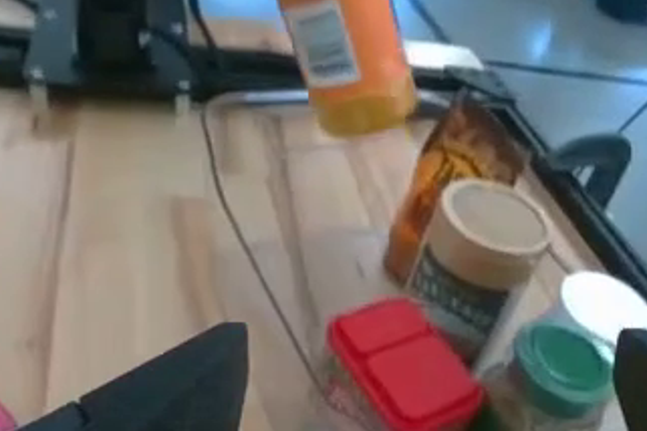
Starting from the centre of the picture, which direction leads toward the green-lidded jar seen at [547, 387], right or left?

Right.

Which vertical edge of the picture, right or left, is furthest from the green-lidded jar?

Left.

